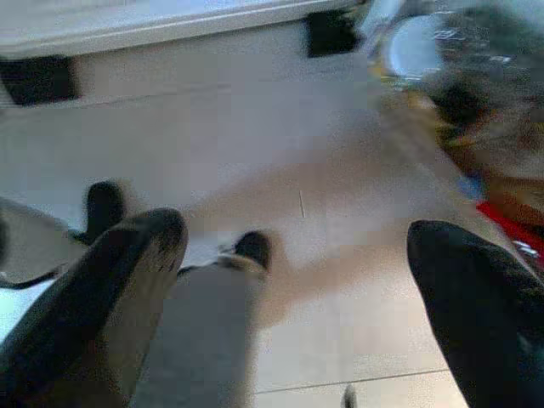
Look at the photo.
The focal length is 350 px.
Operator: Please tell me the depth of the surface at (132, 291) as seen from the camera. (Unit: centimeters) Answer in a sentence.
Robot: From where the picture was taken, the surface at (132, 291) is about 6.6 cm away.
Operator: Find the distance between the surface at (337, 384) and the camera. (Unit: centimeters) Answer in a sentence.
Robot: The surface at (337, 384) sits 63.7 cm from the camera.
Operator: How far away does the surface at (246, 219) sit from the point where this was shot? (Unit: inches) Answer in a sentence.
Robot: The z-distance from the camera to the surface at (246, 219) is 24.9 in.
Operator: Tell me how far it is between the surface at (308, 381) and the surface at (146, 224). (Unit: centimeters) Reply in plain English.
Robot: Straight-line distance, the surface at (308, 381) to the surface at (146, 224): 65.8 cm.
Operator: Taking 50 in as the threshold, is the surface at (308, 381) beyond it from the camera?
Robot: no
